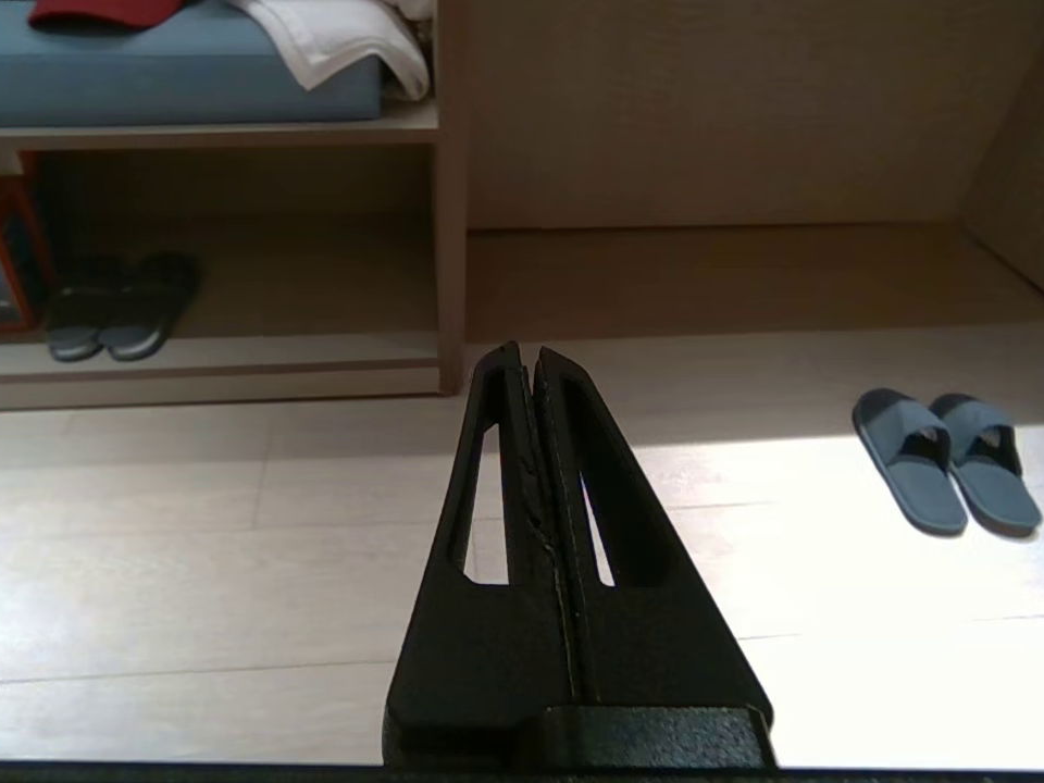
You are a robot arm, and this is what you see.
The longest side of the slipper located at <904, 436> is approximately 0.249 m.
Measured across, the slipper located at <904, 436> comes to 0.108 m.
The range from the camera to the slipper located at <904, 436> is 1.000 m.
